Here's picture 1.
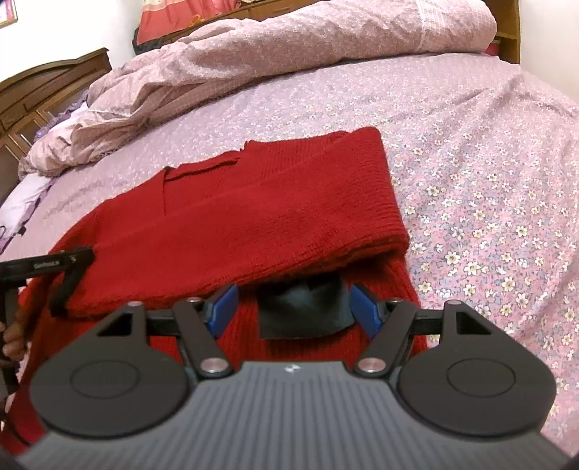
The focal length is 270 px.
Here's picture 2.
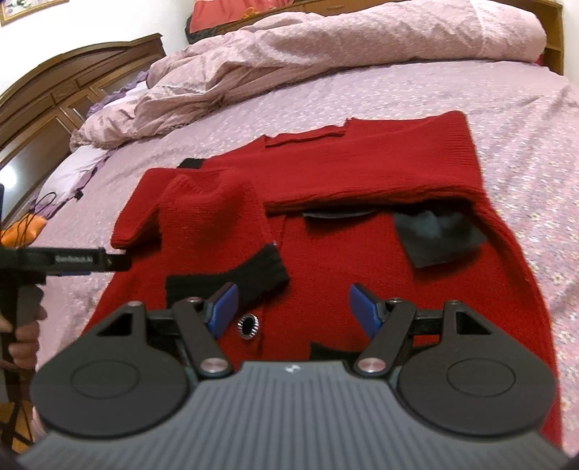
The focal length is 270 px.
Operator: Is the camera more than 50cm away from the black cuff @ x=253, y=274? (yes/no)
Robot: No.
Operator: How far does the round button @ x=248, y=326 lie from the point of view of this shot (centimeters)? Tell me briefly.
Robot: 19.2cm, roughly.
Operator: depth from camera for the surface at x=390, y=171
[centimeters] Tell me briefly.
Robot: That's 24.2cm.
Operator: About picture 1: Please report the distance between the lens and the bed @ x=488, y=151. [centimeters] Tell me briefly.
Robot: Approximately 22.9cm.
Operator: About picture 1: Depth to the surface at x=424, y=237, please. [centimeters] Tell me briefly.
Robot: About 18.9cm.
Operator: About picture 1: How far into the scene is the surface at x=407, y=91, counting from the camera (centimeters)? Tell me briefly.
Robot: It's roughly 38.1cm from the lens.
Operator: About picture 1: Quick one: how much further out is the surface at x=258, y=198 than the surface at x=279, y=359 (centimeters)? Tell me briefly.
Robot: Around 9.1cm, I think.
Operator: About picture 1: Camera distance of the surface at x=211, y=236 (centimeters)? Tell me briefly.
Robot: Its depth is about 21.7cm.
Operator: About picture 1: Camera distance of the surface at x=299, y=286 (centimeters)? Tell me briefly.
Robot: That's 17.5cm.
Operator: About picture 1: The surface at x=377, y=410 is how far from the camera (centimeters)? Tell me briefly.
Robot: 4.1cm, roughly.
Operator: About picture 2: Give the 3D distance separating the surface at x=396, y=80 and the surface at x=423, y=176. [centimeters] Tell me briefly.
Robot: Close to 39.0cm.
